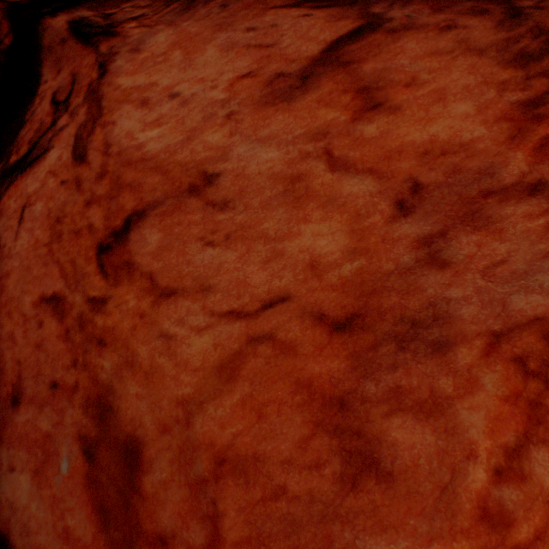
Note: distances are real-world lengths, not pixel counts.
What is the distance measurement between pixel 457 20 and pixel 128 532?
16.1 feet

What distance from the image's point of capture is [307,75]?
2.70 metres

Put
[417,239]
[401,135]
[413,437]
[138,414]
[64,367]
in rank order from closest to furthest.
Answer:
[413,437] < [417,239] < [138,414] < [401,135] < [64,367]

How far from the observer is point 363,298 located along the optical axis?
1877mm

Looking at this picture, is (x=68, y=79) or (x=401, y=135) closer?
(x=401, y=135)

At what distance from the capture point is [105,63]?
12.0 ft

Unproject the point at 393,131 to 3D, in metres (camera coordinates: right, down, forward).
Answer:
(0.98, -1.17, 2.26)

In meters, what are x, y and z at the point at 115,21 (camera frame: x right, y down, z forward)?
(-2.34, -3.72, 4.03)

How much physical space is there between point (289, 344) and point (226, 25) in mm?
3825

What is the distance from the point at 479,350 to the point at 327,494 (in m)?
1.22

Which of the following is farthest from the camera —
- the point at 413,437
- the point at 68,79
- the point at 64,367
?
the point at 68,79

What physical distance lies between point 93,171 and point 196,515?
11.2 feet

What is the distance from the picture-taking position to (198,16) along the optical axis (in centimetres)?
356

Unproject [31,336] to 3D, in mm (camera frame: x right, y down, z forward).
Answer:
(-2523, 645, 2848)

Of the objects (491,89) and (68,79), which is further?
(68,79)

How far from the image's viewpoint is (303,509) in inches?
61.7

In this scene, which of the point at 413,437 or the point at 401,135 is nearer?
the point at 413,437

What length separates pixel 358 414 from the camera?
1659 millimetres

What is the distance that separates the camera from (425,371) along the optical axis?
1651 mm

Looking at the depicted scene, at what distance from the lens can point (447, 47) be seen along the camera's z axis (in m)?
2.41

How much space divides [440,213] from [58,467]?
360cm

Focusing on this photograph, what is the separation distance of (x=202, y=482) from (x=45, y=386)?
6.23 ft

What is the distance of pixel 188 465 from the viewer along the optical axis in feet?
5.96
